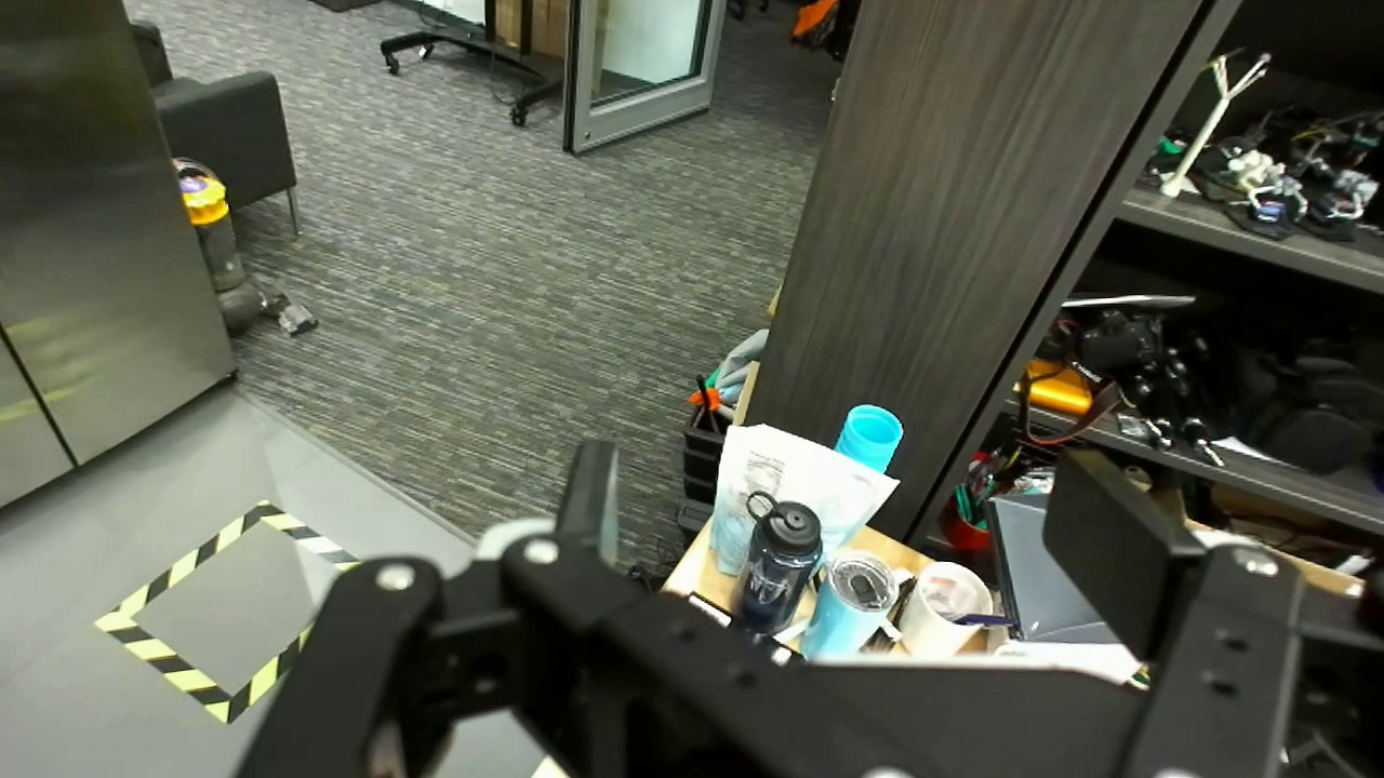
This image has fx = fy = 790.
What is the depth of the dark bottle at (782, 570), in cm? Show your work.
Physical size ≈ 8.2 cm
Opposite edges: (748, 561), (809, 578)
Size in pixels = sqrt((809 - 748)^2 + (578 - 561)^2) = 63 px
Distance from the camera = focal length * physical size / size in pixels = 790 * 8.2 / 63 = 102.8 cm
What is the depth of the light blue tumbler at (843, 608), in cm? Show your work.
Physical size ≈ 8.7 cm
Opposite edges: (819, 601), (886, 622)
Size in pixels = sqrt((886 - 819)^2 + (622 - 601)^2) = 70 px
Distance from the camera = focal length * physical size / size in pixels = 790 * 8.7 / 70 = 98.2 cm
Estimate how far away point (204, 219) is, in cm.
233.0
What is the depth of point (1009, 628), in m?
1.009
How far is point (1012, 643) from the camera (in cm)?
99.9
